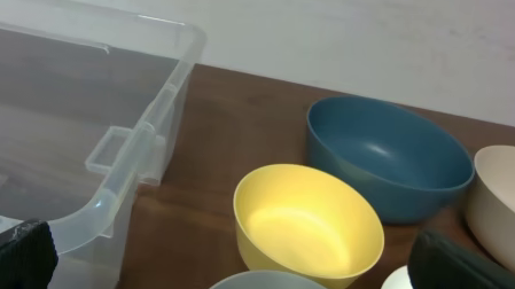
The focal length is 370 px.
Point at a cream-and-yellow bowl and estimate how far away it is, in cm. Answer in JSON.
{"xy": [310, 227], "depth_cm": 33.9}
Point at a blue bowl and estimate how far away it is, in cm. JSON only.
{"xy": [375, 145], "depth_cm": 45.0}
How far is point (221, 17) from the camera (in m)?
0.561
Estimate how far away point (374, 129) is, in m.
0.448
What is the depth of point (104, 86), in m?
0.387
